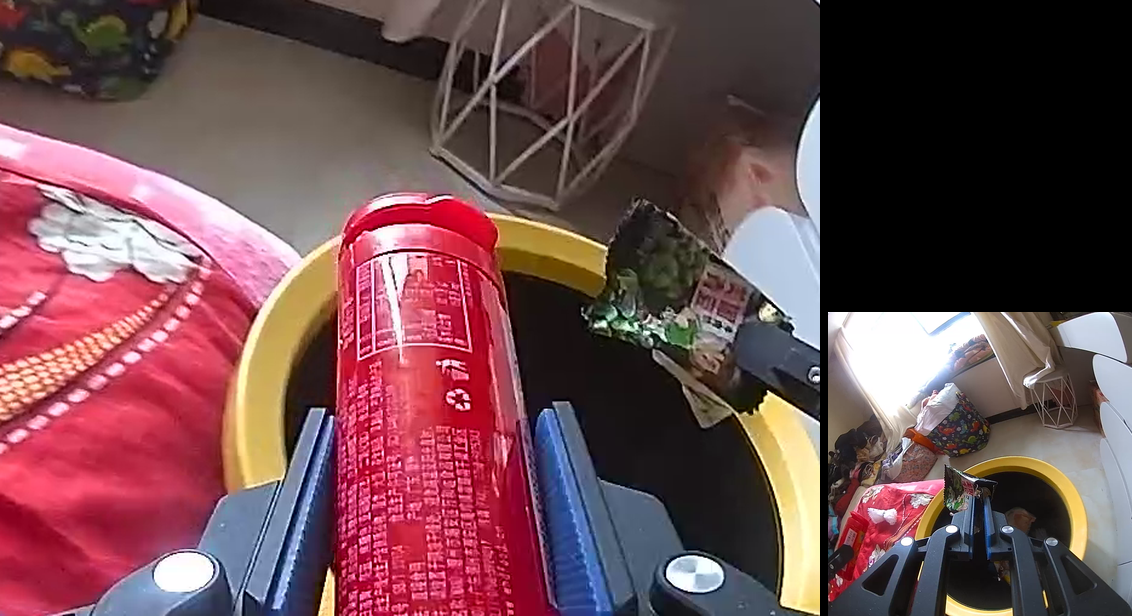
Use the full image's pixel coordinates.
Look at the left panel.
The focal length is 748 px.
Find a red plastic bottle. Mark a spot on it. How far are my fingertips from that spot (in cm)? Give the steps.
Where the fingertips would meet: at (429, 452), depth ~ 13.1 cm
Red plastic bottle: at (431, 456), depth ~ 10.3 cm
Ahead = object depth - fingertip depth = 10.3 - 13.1 = -2.8 cm
Right of the fingertips ~ 0.0 cm
Down from the fingertips ~ -0.7 cm
Total distance = sqrt(ahead**2 + right**2 + down**2) = sqrt((-2.8)**2 + 0.0**2 + (-0.7)**2) = 2.9 cm
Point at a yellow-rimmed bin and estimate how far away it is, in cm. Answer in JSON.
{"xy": [262, 359], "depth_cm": 26.5}
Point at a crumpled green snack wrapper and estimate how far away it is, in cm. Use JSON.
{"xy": [661, 299], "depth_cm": 25.9}
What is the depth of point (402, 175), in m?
1.307
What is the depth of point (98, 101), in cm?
118.4
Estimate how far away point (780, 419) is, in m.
0.341
